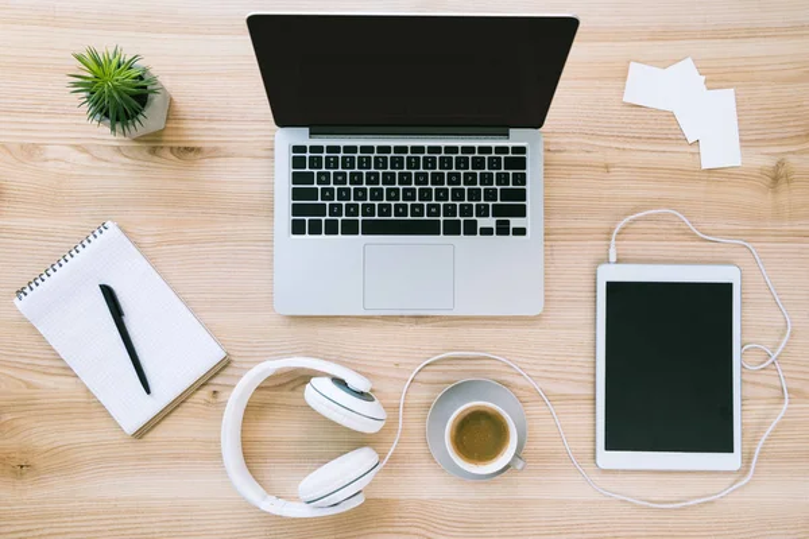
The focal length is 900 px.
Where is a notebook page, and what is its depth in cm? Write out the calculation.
Location: (99, 333)
Opposite edges: (64, 266), (180, 392)
Size in pixels = sqrt((180 - 64)^2 + (392 - 266)^2) = 171 px
Real size: about 20.0 cm
Depth = focal length * real size / size in pixels = 900 * 20.0 / 171 = 105.3 cm
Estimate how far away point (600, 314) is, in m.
1.054
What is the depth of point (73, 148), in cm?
107.4
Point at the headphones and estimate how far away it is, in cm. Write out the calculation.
Location: (331, 404)
Opposite edges: (277, 514), (343, 367)
Size in pixels = sqrt((343 - 277)^2 + (514 - 367)^2) = 161 px
Real size: about 17.6 cm
Depth = focal length * real size / size in pixels = 900 * 17.6 / 161 = 98.4 cm
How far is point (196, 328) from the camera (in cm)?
105.6
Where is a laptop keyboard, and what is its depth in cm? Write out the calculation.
Location: (410, 190)
Opposite edges: (291, 190), (526, 190)
Size in pixels = 526 - 291 = 235 px
Real size: about 27.1 cm
Depth = focal length * real size / size in pixels = 900 * 27.1 / 235 = 103.8 cm
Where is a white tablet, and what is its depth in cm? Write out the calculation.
Location: (669, 367)
Opposite edges: (666, 267), (669, 469)
Size in pixels = sqrt((669 - 666)^2 + (469 - 267)^2) = 202 px
Real size: about 23.5 cm
Depth = focal length * real size / size in pixels = 900 * 23.5 / 202 = 104.7 cm
